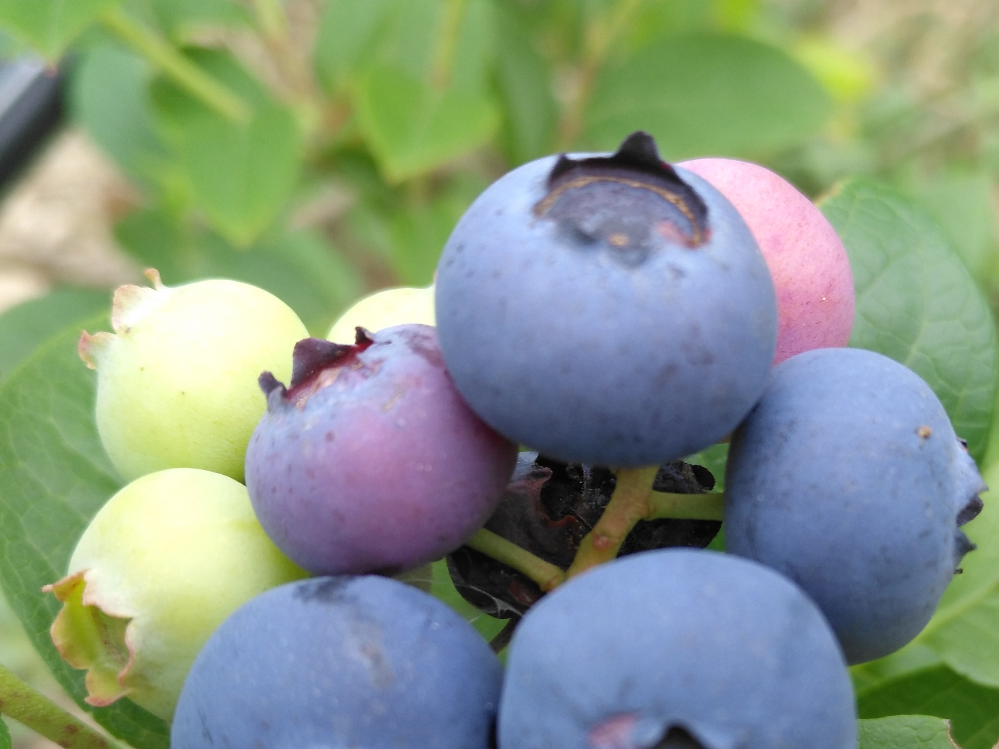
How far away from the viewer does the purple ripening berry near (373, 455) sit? Close to 82 mm.
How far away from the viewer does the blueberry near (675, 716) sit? Close to 74 mm.
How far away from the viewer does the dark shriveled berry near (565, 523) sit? Close to 92 mm.
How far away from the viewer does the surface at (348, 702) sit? Close to 77 mm.
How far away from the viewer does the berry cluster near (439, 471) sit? Close to 83 mm.
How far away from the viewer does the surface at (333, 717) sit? Close to 77 mm.
